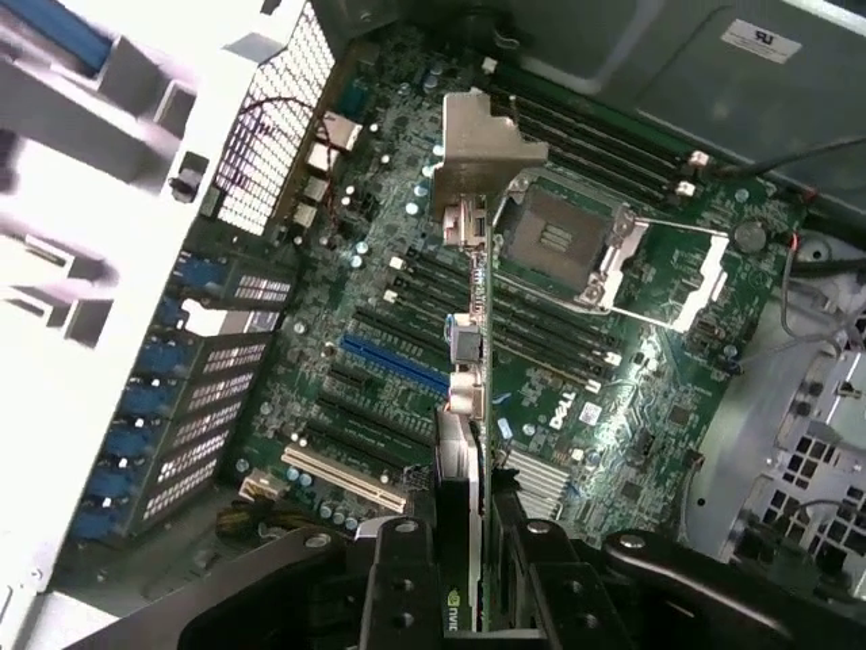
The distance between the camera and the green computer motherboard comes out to 13.7 in.
